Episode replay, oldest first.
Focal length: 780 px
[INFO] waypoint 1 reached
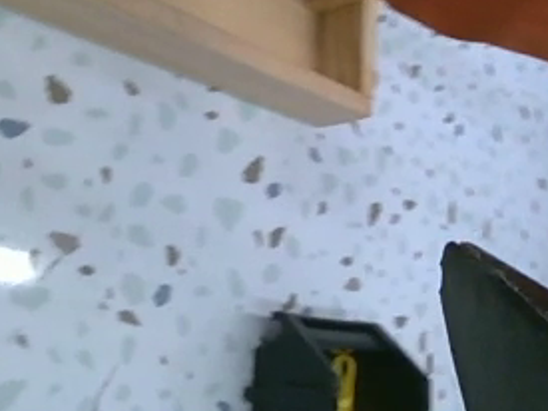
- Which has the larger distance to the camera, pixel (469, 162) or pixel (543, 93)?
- pixel (543, 93)
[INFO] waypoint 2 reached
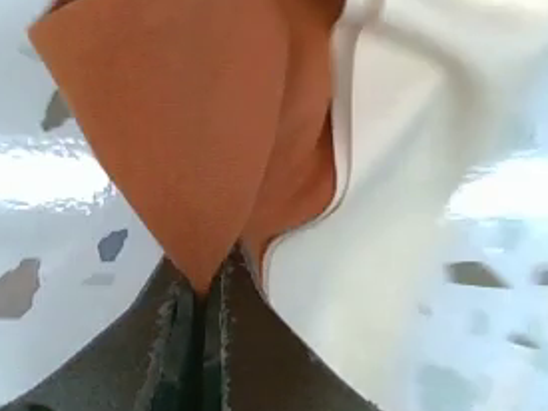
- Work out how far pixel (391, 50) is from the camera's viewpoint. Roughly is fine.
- 197 mm
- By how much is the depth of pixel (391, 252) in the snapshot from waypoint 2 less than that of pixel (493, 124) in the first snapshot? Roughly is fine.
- 660 mm
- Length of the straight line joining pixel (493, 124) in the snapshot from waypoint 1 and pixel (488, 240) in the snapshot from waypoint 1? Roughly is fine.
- 135 mm
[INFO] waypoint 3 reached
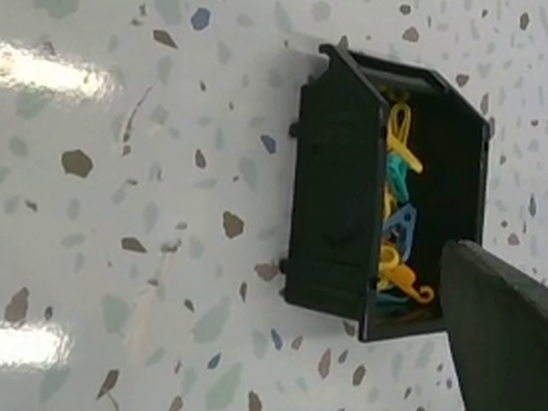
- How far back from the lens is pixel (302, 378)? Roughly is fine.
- 544 mm
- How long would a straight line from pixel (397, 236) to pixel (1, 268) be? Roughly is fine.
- 274 mm
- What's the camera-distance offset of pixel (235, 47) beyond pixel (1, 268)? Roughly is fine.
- 90 mm
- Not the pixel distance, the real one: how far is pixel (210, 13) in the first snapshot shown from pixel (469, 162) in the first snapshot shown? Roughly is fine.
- 391 mm
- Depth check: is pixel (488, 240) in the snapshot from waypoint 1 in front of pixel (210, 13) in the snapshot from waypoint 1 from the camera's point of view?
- nope
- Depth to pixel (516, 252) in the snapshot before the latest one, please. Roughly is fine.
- 229 mm
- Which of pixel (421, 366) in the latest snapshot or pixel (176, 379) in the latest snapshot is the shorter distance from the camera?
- pixel (176, 379) in the latest snapshot
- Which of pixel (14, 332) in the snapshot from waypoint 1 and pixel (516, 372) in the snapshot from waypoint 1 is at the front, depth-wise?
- pixel (516, 372) in the snapshot from waypoint 1
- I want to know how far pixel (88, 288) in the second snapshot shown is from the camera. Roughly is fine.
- 223 mm
